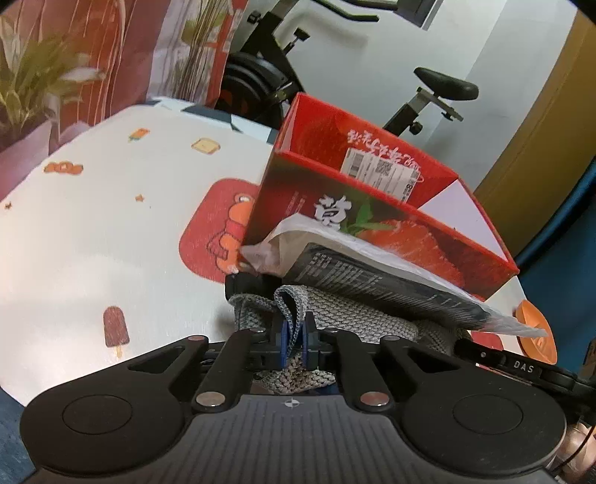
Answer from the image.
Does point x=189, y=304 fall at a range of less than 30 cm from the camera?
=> yes
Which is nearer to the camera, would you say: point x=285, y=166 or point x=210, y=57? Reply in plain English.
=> Looks like point x=285, y=166.
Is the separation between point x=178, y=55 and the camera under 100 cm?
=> yes
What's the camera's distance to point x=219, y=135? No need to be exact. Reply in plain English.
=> 44 cm, roughly.
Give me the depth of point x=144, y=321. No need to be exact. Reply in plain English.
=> That's 20 cm.
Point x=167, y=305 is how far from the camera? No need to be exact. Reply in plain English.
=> Point x=167, y=305 sits about 22 cm away.
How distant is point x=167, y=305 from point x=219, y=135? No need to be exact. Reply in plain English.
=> Straight line: 33 cm.
